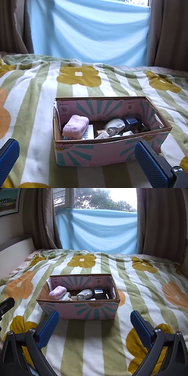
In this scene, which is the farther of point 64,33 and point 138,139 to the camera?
point 64,33

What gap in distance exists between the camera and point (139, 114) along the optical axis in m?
0.50

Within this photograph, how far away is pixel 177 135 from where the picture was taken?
1.382 feet

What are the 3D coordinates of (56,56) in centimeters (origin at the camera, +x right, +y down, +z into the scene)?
(-33.0, -34.7, 118.2)

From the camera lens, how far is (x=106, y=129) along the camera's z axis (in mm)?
400

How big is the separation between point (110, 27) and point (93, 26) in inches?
6.00

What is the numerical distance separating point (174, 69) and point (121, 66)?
1.866 ft

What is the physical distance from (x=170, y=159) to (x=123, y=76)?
2.032 feet

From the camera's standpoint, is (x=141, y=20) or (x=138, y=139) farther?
(x=141, y=20)

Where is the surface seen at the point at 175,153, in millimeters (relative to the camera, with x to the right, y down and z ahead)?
(276, 186, 362)

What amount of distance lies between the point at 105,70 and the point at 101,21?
1.679 ft

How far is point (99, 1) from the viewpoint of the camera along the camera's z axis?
0.99 metres

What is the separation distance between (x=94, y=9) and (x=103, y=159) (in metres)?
1.13

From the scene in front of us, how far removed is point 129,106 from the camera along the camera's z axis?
1.536 ft

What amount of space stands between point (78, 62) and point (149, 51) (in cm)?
67.3

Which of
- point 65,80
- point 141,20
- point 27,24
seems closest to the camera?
point 65,80

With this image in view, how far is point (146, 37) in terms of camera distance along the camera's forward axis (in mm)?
1164

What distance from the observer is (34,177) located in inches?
10.64

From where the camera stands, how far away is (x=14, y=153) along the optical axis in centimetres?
9.2

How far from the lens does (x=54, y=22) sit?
1.04 metres

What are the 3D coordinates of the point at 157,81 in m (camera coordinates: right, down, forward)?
(0.428, -0.089, 0.846)

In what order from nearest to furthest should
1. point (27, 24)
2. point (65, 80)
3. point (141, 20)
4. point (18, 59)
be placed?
point (65, 80) → point (18, 59) → point (27, 24) → point (141, 20)

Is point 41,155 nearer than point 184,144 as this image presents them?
Yes
